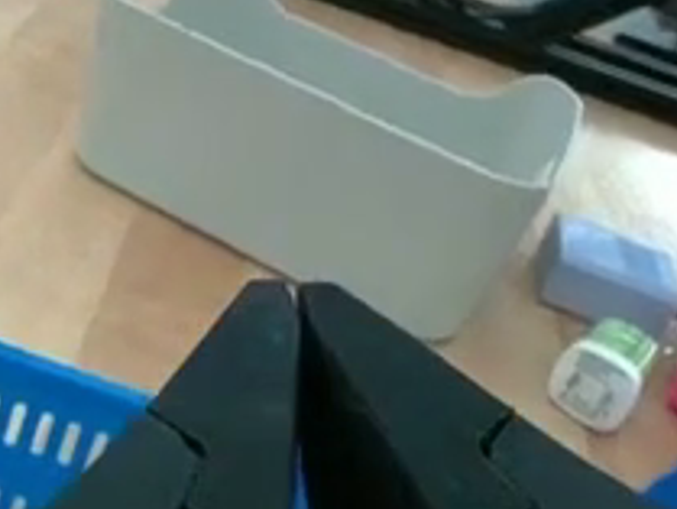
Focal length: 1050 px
camera-to-surface at x=85, y=325 distance: 14.5 inches
Distance (the surface at x=85, y=397, the surface at x=66, y=423): 0.3 inches
point-to-point distance the surface at x=4, y=95–the surface at x=481, y=202: 9.0 inches
camera depth of the surface at x=85, y=397: 10.2 inches
camera distance the surface at x=79, y=59 minus the surface at x=377, y=348: 17.5 inches
range to the surface at x=481, y=202: 15.5 inches
